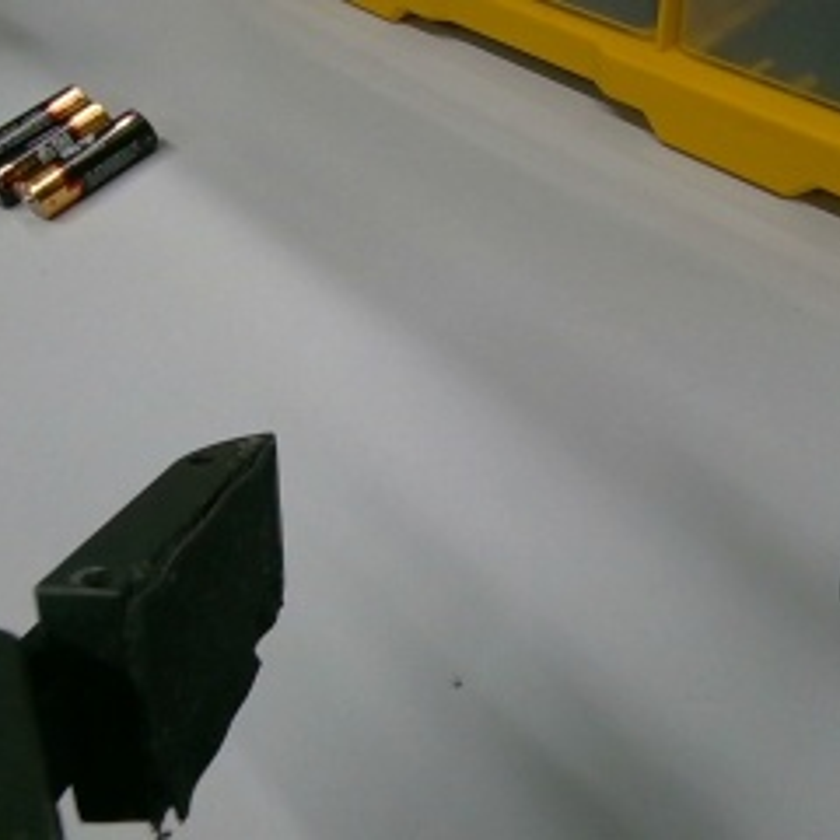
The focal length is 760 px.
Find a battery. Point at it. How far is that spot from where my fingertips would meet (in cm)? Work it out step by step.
Where the fingertips would meet: at (549, 464), depth: about 11.2 cm
Battery: at (120, 148), depth: about 26.5 cm
Ahead = object depth - fingertip depth = 26.5 - 11.2 = 15.3 cm
Right of the fingertips: about -13.8 cm
Down from the fingertips: about -10.1 cm
Straight-line distance = sqrt(ahead^2 + right^2 + down^2) = sqrt(15.3^2 + (-13.8)^2 + (-10.1)^2) = 22.9 cm
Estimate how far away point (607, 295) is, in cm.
21.3
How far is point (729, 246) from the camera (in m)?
0.222
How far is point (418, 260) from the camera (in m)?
0.228
